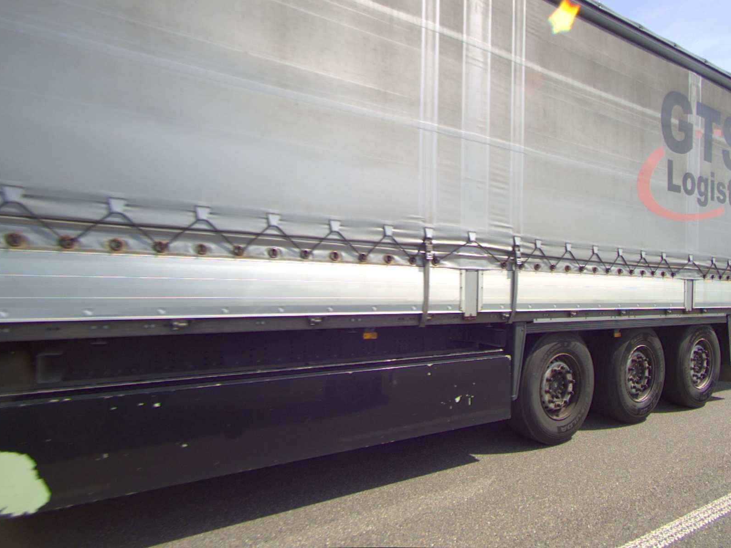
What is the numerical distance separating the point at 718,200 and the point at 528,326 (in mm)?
3161

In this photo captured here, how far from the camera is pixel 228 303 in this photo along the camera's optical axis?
2.56 metres

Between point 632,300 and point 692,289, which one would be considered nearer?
point 632,300

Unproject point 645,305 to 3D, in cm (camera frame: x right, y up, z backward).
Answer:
(301, -33, -472)

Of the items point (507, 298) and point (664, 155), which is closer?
point (507, 298)

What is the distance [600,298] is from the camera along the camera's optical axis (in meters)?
4.22

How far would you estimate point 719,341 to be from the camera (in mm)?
5851

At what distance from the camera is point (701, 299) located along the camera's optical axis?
17.2ft

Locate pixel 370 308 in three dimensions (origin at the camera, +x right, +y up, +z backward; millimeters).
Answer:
(32, -222, -3034)

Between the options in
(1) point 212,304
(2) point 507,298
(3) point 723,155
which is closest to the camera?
(1) point 212,304

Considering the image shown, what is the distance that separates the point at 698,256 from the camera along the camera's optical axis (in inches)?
202

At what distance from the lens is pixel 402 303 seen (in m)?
3.16

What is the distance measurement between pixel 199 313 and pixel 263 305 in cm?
35

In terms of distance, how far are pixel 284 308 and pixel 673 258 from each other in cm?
445

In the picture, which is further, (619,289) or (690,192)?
(690,192)

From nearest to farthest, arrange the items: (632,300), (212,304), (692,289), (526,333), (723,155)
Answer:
1. (212,304)
2. (526,333)
3. (632,300)
4. (692,289)
5. (723,155)

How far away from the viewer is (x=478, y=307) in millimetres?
3581

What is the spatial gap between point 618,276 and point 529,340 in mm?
1086

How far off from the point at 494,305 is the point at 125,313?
260 cm

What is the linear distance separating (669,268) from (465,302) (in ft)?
9.80

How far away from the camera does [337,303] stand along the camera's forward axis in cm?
291

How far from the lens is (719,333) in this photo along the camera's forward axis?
5855 mm

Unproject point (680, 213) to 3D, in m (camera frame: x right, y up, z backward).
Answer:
(3.58, 0.65, -4.98)
